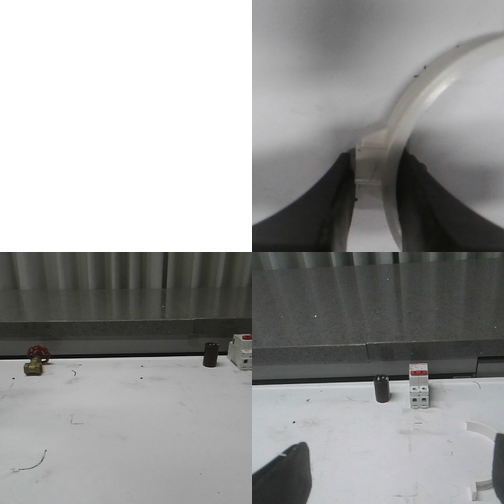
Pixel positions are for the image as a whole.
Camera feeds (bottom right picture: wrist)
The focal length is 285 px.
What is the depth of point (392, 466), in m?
0.442
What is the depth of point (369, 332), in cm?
60.8
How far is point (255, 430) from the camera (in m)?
0.527
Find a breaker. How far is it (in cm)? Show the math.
Location: (418, 386)
Endpoints: (418, 363), (419, 407)
Apparent size = √((419 − 418)² + (407 − 363)²) = 44 px
Real size ≈ 8.4 cm
Distance from the camera = focal length × real size ÷ apparent size = 285 × 8.4 ÷ 44 = 54.4 cm
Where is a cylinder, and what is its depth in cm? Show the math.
Location: (382, 388)
Endpoints: (381, 374), (382, 402)
Apparent size = √((382 − 381)² + (402 − 374)²) = 28 px
Real size ≈ 5.7 cm
Distance from the camera = focal length × real size ÷ apparent size = 285 × 5.7 ÷ 28 = 58.0 cm
